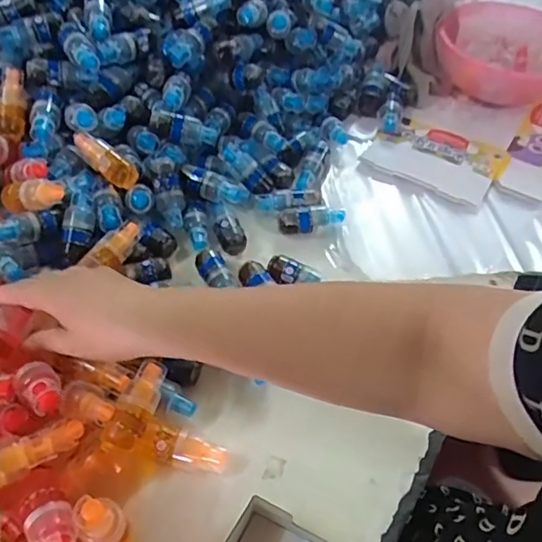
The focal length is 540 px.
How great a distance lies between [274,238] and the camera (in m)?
0.629

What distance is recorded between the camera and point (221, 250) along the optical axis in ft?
1.965

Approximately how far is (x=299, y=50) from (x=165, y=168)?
0.299 metres

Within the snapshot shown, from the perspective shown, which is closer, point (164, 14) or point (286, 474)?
point (286, 474)

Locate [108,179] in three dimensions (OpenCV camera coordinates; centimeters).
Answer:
(-17.9, -10.1, 59.2)

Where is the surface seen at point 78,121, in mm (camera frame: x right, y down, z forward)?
(-213, -166, 596)

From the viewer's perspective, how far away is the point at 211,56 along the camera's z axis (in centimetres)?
67.8

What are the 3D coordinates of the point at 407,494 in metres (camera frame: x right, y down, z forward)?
(0.114, 0.186, 0.449)

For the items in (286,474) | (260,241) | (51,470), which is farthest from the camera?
(260,241)

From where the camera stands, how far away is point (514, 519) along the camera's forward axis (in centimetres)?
25.6

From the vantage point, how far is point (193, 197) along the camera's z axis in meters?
0.628

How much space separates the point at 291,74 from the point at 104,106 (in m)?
0.255

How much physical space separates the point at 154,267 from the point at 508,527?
1.315 ft

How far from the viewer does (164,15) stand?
69.5cm

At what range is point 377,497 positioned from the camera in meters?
0.446

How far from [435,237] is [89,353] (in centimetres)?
42.2

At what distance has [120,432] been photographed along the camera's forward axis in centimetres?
41.9

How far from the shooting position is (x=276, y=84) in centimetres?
73.4

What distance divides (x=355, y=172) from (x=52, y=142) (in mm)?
372

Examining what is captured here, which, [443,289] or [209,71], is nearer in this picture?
[443,289]

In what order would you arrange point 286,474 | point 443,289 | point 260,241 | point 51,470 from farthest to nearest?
point 260,241, point 286,474, point 51,470, point 443,289

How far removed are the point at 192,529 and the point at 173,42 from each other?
1.752ft

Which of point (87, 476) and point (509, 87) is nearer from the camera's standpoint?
point (87, 476)
